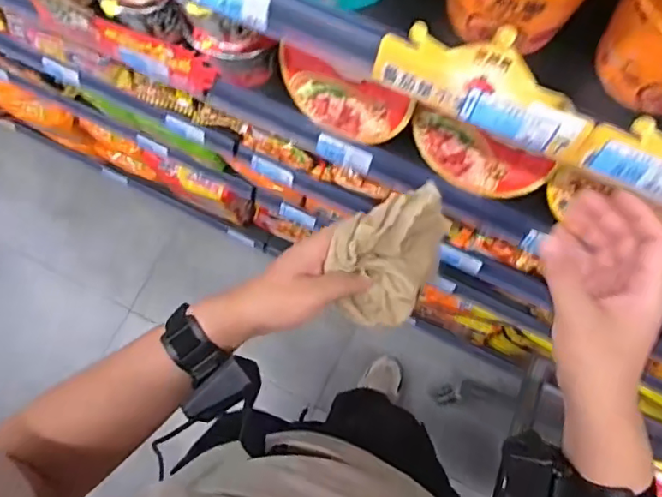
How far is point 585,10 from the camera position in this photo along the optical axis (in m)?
0.514

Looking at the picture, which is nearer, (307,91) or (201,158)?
(307,91)

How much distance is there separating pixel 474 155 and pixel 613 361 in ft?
1.210

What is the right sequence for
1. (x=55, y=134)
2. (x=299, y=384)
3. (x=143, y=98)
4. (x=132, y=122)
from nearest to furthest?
(x=143, y=98)
(x=132, y=122)
(x=55, y=134)
(x=299, y=384)

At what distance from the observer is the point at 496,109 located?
1.680ft

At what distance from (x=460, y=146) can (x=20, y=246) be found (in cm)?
160.3

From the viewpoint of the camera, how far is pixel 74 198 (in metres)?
1.776

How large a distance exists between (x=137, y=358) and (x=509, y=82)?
0.410 m

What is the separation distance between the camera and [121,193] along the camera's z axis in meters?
1.726

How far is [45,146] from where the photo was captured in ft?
5.604

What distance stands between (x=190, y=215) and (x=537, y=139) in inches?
51.03

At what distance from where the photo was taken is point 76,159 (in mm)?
1708

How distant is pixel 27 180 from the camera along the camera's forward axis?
5.736 ft

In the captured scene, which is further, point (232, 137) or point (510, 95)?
point (232, 137)

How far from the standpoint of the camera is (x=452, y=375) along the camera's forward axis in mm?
1476

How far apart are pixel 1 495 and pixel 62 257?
62.09 inches

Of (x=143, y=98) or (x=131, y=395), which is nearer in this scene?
(x=131, y=395)

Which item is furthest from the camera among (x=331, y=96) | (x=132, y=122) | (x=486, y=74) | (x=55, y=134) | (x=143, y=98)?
(x=55, y=134)

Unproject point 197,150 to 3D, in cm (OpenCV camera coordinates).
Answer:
(-26.7, -19.6, 113.8)

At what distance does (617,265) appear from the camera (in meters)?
0.431

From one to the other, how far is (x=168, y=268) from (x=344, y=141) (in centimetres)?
119.5

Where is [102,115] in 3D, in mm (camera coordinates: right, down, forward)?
(-502, -292, 1251)

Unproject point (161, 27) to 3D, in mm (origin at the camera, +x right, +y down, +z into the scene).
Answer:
(-226, -294, 761)
